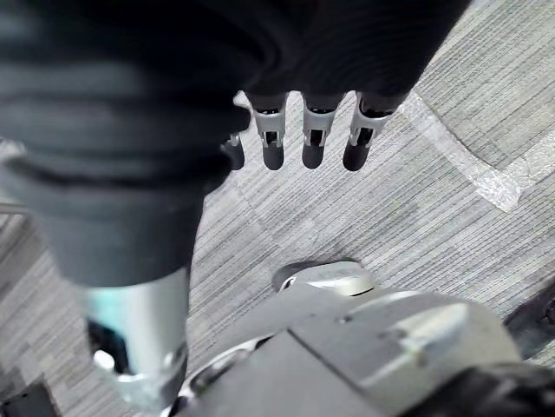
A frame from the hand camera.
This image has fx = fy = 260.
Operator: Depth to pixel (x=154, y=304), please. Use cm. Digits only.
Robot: 7.0
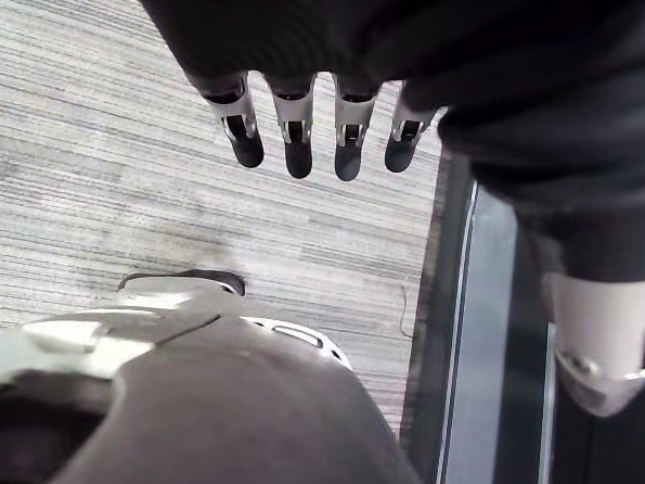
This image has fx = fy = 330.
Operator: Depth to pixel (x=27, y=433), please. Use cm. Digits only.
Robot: 11.1
